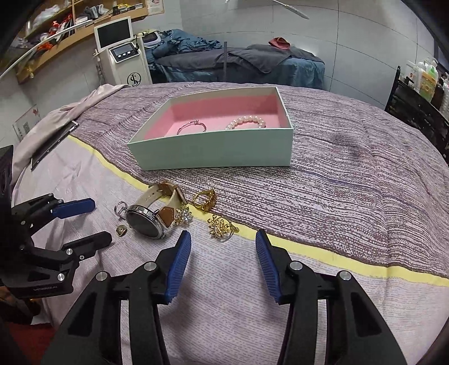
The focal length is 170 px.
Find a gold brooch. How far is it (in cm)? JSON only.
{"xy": [219, 225], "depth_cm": 14.9}
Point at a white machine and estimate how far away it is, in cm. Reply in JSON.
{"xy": [117, 63], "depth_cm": 89.4}
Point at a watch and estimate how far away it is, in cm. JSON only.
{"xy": [150, 223], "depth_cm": 13.4}
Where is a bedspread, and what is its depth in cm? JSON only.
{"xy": [359, 202], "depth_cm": 13.6}
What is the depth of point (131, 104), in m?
0.42
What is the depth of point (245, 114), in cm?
28.3
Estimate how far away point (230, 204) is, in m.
0.17
